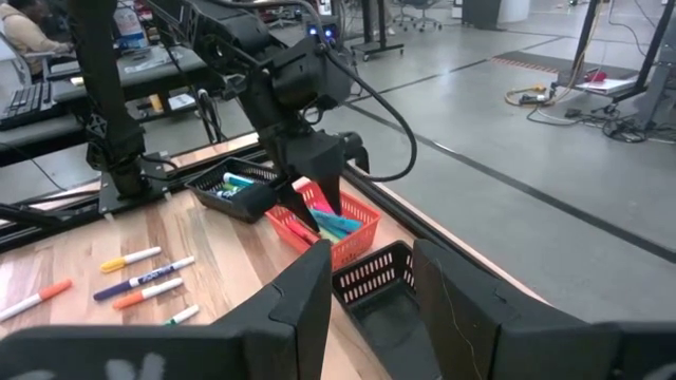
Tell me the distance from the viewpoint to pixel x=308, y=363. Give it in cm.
6.9 cm.

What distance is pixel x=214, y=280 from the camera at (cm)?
48.0 cm.

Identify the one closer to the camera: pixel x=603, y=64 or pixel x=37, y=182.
Pixel x=37, y=182.

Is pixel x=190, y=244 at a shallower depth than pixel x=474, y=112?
Yes.

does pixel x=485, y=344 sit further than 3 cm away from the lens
Yes.

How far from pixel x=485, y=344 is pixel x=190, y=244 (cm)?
56.1 cm.

